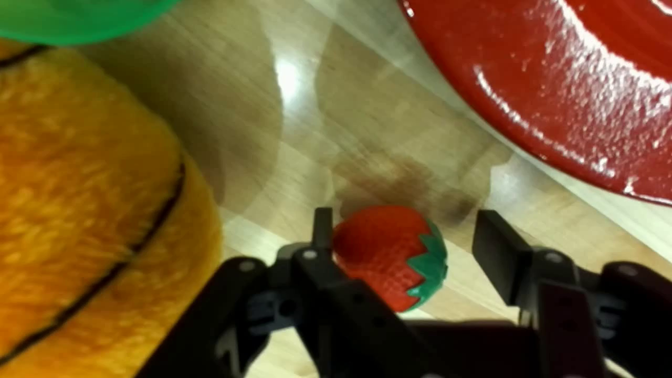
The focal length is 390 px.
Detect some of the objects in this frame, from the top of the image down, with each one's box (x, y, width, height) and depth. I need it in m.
1. red plate: [402, 0, 270, 205]; 0.110 m
2. orange plush toy: [0, 39, 222, 339]; 0.100 m
3. red toy strawberry: [333, 206, 114, 106]; 0.141 m

